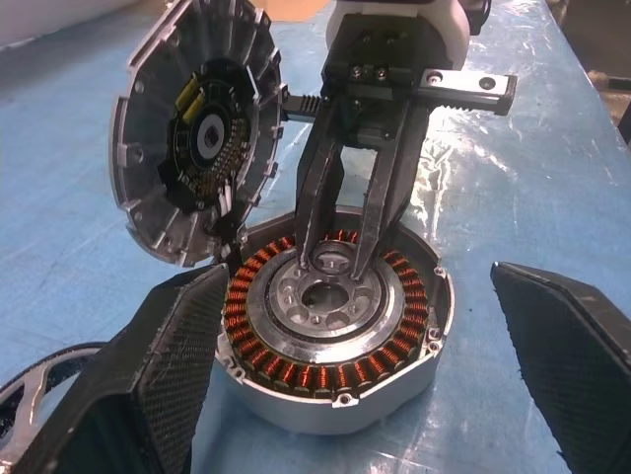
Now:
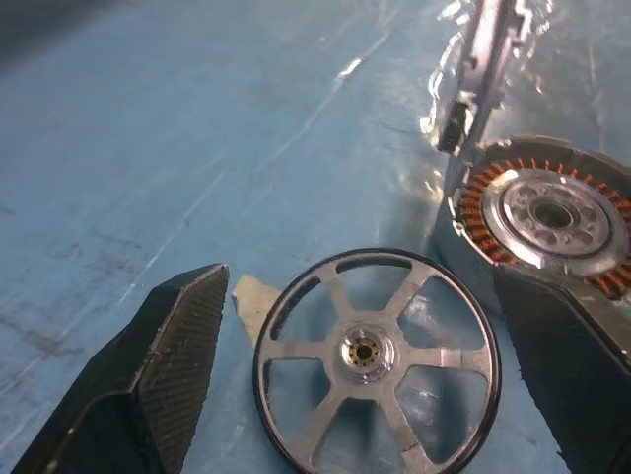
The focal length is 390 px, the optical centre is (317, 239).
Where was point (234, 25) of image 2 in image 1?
[106, 114]
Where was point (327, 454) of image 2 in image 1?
out of view
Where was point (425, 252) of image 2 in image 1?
hidden
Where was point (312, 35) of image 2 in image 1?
hidden
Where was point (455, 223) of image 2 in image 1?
hidden
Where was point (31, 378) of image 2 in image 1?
out of view
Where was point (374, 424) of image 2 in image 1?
out of view
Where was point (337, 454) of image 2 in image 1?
out of view
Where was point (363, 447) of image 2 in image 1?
out of view
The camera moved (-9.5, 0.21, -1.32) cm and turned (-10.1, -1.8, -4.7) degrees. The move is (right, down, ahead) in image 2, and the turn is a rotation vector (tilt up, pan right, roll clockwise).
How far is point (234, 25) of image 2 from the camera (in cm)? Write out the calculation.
Same point in image 1: (106, 114)
Lens distortion: small
With the camera's turn undone = (106, 114) rotated by (10.1, 1.8, 4.7) degrees = (120, 18)
Disparity in x = 120 - 234 = -114 px
Pixels from centre = 120 - 317 = -197 px
Depth = (focal length × move right - pixels from centre × move ahead) / disparity = (390 × (-9.5) - (-197) × (-1.32)) / (-114) = (-3705 - 260.04) / (-114) = -3965.04 / (-114) = 34.8 cm
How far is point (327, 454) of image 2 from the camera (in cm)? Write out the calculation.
Same point in image 1: out of view, so can't triangulate
Depth by eye ≈ 13.4 cm
